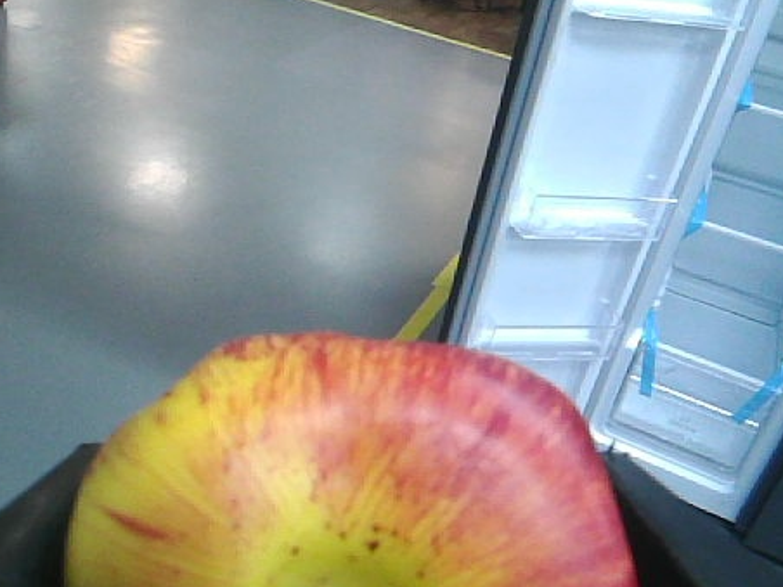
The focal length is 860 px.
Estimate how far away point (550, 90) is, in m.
1.36
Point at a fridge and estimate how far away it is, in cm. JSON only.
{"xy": [735, 80], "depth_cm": 143.9}
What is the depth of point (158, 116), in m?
3.33
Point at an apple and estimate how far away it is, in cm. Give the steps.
Position in the image: (350, 535)
Endpoints: (70, 535), (624, 535)
Apparent size = 624 - 70 = 554 px
True size ≈ 5.9 cm
Depth = focal length × true size / apparent size = 860 × 5.9 / 554 = 9.2 cm
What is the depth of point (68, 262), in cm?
240.0
